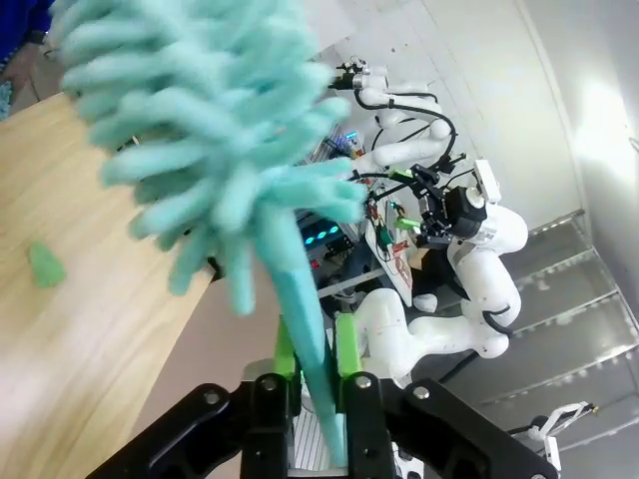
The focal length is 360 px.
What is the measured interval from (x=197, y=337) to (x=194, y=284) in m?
0.449

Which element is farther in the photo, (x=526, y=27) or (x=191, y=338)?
(x=526, y=27)

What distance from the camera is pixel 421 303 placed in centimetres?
259.1

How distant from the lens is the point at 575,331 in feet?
9.093

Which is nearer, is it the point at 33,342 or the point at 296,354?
the point at 296,354

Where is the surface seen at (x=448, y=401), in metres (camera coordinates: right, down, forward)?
(0.037, 0.045, 0.093)

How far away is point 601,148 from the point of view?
246.7 cm

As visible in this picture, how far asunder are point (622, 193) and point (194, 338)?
343.7 cm

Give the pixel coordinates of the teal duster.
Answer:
(215,150)

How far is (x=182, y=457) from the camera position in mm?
82

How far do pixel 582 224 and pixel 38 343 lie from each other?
4.479 metres

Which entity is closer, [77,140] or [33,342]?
[33,342]

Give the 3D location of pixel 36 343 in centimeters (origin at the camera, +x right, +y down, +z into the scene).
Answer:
(-15.1, 5.2, 14.5)

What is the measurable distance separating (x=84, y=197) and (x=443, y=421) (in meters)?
0.237

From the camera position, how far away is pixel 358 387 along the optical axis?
4.03 inches

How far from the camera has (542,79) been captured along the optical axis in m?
2.738

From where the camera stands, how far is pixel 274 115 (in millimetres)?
83

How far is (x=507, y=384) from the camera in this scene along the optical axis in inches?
110.81
